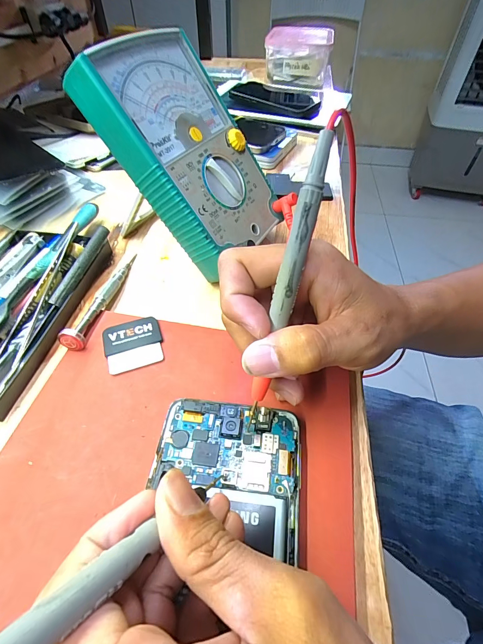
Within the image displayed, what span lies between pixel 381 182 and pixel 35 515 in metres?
2.27

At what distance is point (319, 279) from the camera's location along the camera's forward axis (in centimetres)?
15.6

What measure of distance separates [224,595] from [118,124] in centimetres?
24.9

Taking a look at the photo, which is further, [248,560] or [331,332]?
[331,332]

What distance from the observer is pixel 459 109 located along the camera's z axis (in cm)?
148.7

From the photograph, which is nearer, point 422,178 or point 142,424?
point 142,424

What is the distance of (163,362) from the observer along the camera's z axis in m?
0.22

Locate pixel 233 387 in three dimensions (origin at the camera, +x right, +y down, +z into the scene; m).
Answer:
(-0.005, 0.042, 0.208)

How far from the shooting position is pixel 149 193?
0.23 metres

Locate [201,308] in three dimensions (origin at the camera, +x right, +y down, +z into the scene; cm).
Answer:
(-3.6, -1.2, 28.8)

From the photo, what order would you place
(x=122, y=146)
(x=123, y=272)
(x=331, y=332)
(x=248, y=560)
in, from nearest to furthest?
(x=248, y=560) → (x=331, y=332) → (x=122, y=146) → (x=123, y=272)

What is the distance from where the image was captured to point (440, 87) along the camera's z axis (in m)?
1.66

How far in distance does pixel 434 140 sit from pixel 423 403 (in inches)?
64.56

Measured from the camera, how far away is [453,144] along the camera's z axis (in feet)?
5.01

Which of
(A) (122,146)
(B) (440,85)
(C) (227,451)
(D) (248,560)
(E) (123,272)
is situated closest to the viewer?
(D) (248,560)

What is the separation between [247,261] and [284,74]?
0.69m

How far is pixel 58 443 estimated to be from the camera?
184 mm

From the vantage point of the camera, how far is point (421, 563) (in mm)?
334

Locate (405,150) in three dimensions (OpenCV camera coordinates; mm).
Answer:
(1045, -1094, 2052)

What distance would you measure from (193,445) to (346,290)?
11.6 cm

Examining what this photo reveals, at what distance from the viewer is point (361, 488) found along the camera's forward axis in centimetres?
17.5

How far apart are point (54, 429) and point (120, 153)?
185 millimetres

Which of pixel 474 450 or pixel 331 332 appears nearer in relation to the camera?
pixel 331 332
